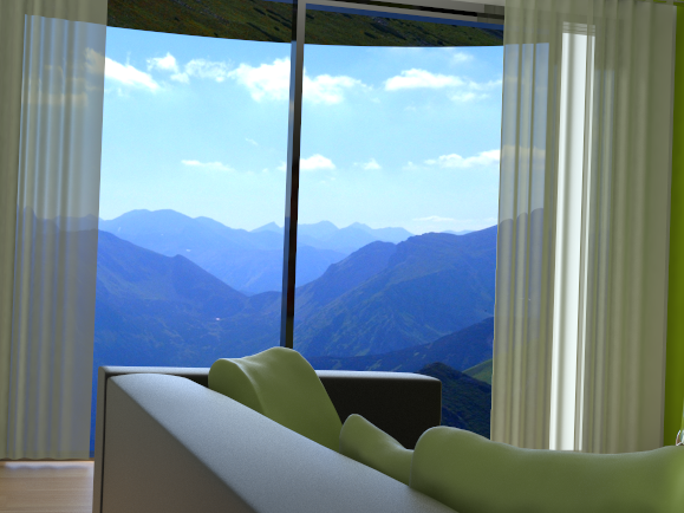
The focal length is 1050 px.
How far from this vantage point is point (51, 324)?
16.2 feet

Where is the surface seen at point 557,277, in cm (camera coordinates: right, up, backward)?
(116, -11, -576)

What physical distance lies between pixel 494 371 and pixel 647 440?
1.00 meters

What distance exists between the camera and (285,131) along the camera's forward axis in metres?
11.8

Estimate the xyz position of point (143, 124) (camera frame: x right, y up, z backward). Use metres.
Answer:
(-2.17, 1.44, -11.38)

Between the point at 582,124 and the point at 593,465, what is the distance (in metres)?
4.92

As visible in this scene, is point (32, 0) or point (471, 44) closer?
point (32, 0)

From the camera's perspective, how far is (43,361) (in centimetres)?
491

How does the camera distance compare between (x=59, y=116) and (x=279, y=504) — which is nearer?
(x=279, y=504)

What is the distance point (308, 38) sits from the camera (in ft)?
38.9

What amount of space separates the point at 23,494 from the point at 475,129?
841cm

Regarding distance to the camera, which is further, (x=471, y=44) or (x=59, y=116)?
(x=471, y=44)

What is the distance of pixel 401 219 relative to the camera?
38.7 feet

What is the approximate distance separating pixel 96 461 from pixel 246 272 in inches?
342

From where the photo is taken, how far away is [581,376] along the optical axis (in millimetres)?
5826

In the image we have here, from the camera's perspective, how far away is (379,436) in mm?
1659

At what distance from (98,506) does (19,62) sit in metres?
2.76

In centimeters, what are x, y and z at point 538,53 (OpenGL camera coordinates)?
(106, 110, -580)

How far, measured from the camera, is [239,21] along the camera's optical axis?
38.5 feet

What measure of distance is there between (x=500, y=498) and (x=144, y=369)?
191 cm

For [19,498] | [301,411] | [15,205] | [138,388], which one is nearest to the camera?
[138,388]

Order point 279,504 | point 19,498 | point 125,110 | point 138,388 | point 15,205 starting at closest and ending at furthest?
point 279,504, point 138,388, point 19,498, point 15,205, point 125,110

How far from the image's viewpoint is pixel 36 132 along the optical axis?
16.2 ft
